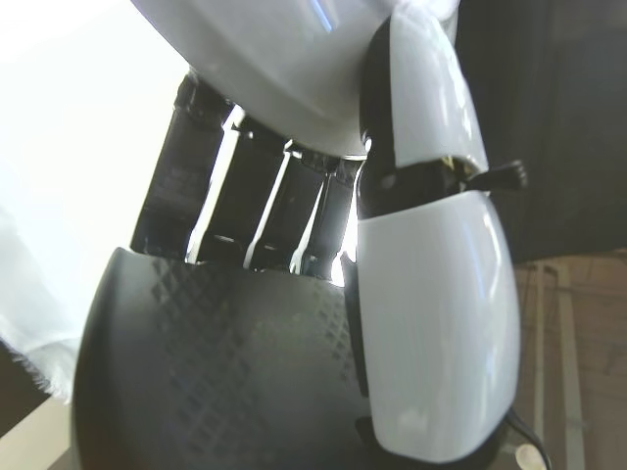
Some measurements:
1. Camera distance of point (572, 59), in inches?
30.0 in
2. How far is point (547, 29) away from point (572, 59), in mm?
100 mm
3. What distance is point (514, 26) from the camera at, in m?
0.736 m
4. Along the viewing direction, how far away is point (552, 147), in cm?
88.2 cm
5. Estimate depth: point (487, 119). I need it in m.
0.870 m
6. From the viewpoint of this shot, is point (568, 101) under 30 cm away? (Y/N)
N
